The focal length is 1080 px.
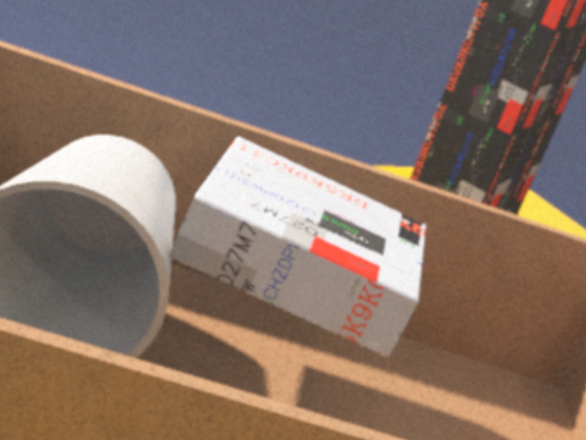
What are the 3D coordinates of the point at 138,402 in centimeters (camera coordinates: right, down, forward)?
(-3.9, 4.6, 28.5)

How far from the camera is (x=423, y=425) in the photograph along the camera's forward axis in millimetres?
435

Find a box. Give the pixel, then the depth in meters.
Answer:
(305,247), 0.372 meters

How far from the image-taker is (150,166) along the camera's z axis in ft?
1.371

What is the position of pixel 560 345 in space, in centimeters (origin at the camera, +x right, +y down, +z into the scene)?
(12.3, 5.8, 49.1)

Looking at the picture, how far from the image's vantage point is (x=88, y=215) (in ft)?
1.447

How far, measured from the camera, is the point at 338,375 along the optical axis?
0.449 meters

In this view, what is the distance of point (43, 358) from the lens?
0.282 meters

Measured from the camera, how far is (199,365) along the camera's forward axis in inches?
16.72

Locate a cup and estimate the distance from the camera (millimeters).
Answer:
(73, 247), 444 millimeters

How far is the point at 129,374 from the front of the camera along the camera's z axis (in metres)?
0.282

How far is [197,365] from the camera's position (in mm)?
424
